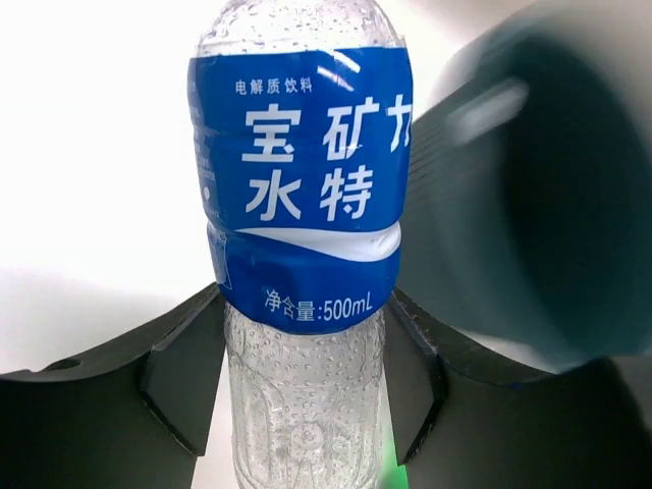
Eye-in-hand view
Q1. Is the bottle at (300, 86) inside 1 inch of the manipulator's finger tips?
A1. No

